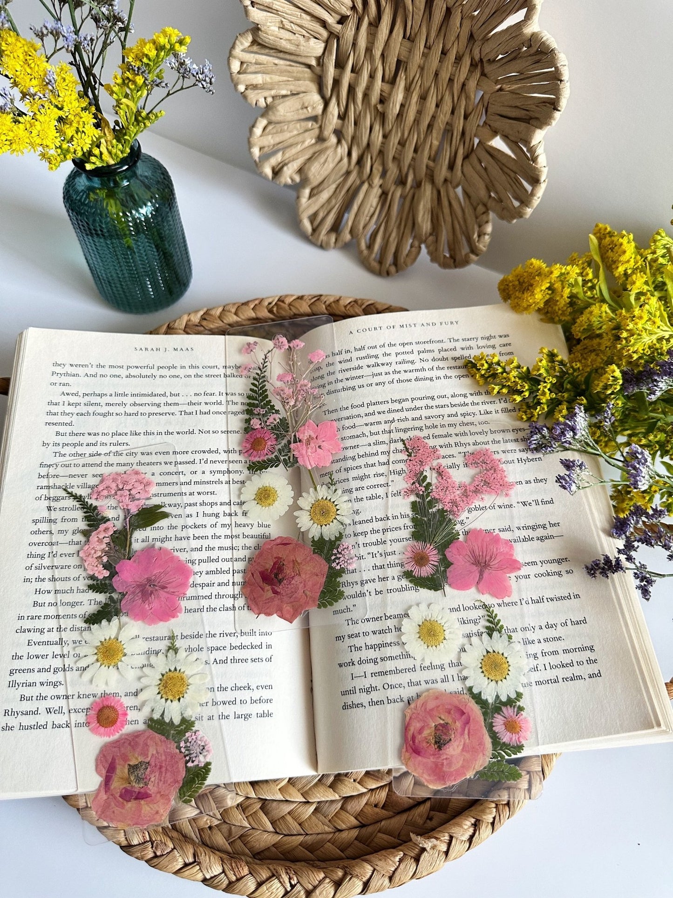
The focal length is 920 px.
Question: Give the depth of the teal glass vase relative to the camera.
Answer: 47.9 centimeters

Question: In this image, is the pink pressed blossom cluster at pixel (448, 482) over 20 centimeters away from the camera? Yes or no?
Answer: Yes

Question: What's the camera's distance to the pink peony pressed flower at pixel (444, 738)?
Answer: 39.6 centimeters

Question: Give the 3D distance separating the pink pressed blossom cluster at pixel (448, 482) and the pink peony pressed flower at pixel (444, 738).
Answer: 11.8 centimeters

Question: The teal glass vase at pixel (129, 232) from the white pressed daisy at pixel (493, 666), distance?
Answer: 28.5 centimeters

Question: How far away does the white pressed daisy at pixel (493, 666) sit from the point where this was shot?
Answer: 40.8 centimeters

